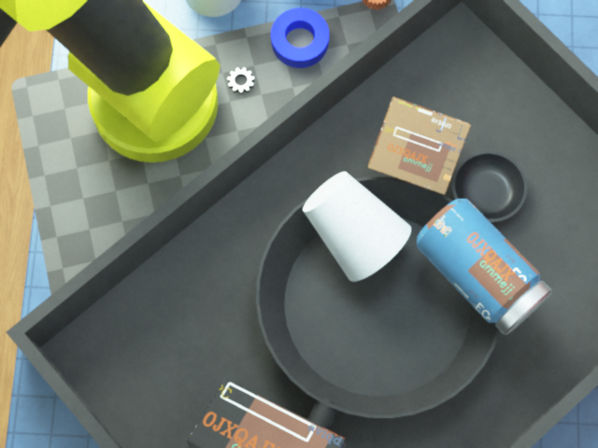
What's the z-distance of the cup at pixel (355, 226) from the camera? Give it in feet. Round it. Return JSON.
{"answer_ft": 4}
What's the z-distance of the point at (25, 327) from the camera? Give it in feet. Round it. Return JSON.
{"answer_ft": 4}
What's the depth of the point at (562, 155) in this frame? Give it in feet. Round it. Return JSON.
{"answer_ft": 4}
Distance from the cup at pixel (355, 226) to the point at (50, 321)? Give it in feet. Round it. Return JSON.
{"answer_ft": 1}
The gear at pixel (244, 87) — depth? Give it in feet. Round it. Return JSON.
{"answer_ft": 4}
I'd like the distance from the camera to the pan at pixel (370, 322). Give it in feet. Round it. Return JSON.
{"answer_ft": 4}
